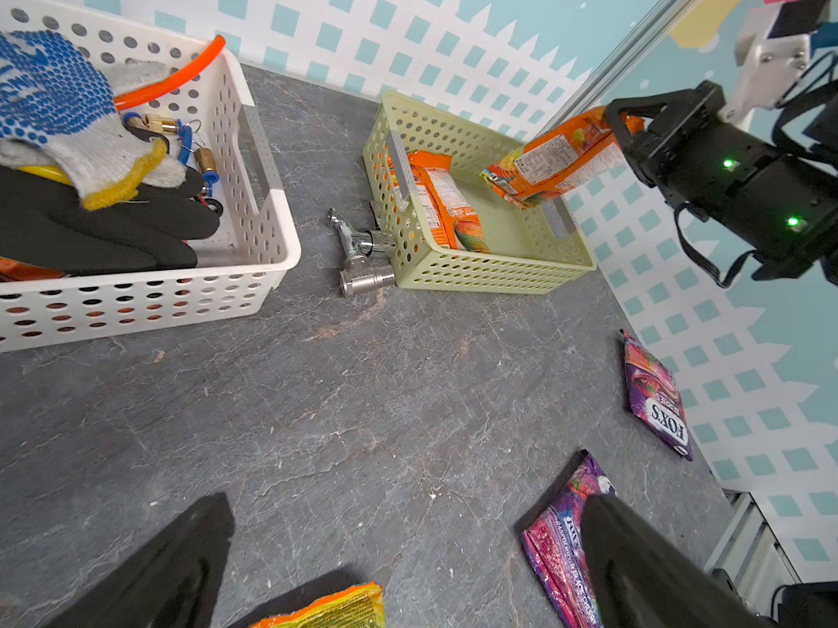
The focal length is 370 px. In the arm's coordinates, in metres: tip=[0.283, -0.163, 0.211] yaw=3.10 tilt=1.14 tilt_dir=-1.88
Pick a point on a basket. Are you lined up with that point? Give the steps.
Basket: at (81, 305)
Going straight down, the gripper lands at: (249, 554)
Error right in the image ≈ -0.125 m
Error up in the image ≈ 0.108 m
Image right, in the arm's axes = (cos(yaw), sin(yaw)) = (cos(3.10), sin(3.10)) = (-0.999, 0.042)
Image up, in the arm's axes = (-sin(yaw), cos(yaw)) = (-0.042, -0.999)
Move = error right × image right + error up × image up = -0.125 × (-0.999, 0.042) + 0.108 × (-0.042, -0.999) = (0.120, -0.113) m
New position = tip + move = (0.283, -0.163) + (0.120, -0.113) = (0.403, -0.276) m
Length of the move = √(0.120² + (-0.113)²) = 0.165 m
Lined up (within 0.02 m)? 0.165 ≥ 0.02, so no
